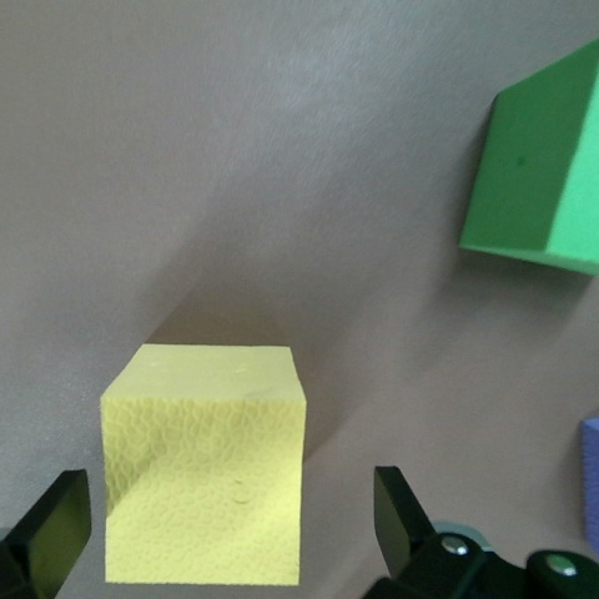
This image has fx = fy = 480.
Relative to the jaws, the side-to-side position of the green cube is 10 cm to the right.
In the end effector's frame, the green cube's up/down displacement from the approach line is 9 cm up.
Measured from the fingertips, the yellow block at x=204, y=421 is 4 cm away.
